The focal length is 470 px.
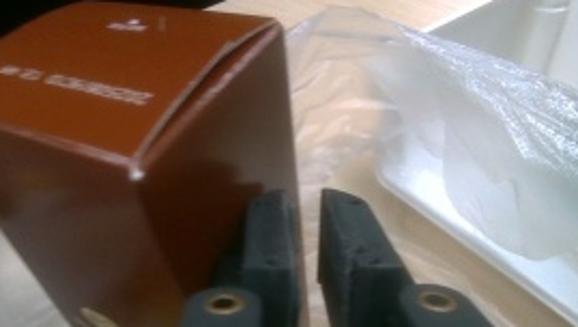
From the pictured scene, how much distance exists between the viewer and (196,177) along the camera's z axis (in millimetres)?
80

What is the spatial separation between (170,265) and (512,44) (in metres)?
0.371

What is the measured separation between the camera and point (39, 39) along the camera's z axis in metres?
0.092

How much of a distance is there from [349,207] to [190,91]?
0.038 m

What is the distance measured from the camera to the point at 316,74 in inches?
9.14

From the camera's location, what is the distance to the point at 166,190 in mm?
72

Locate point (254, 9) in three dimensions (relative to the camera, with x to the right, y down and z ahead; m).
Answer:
(-0.041, -0.176, 0.551)

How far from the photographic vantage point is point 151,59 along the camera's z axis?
84 mm

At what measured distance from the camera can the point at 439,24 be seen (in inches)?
12.25

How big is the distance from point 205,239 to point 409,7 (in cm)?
50.2

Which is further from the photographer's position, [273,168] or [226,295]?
[273,168]

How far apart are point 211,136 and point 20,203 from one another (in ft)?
0.109

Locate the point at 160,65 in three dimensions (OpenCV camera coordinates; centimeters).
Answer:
(-2.3, -1.7, 8.2)

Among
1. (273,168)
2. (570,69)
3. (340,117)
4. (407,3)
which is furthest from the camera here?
(407,3)

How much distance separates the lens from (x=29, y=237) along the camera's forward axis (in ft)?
0.300

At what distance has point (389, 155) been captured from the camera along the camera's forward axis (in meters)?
0.285

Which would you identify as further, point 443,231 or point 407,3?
point 407,3

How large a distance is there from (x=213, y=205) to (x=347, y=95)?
0.186 m

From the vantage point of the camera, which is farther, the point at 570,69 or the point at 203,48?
the point at 570,69

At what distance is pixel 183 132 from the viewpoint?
0.072m

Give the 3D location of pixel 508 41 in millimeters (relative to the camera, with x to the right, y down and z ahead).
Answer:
(163, -90, 366)

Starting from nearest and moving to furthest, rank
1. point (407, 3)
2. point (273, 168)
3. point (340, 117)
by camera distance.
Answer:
1. point (273, 168)
2. point (340, 117)
3. point (407, 3)

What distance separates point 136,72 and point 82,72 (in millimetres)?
10
